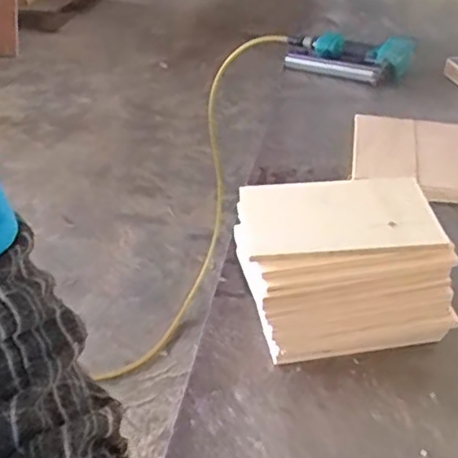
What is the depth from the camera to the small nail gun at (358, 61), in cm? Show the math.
Edges: (285, 54), (409, 63)
Real size across the line of sight ≈ 25.0 cm
Apparent size = √((409 − 285)² + (63 − 54)²) = 124 px
Focal length ≈ 620 px
Depth = focal length × real size ÷ apparent size = 620 × 25.0 ÷ 124 = 125.0 cm
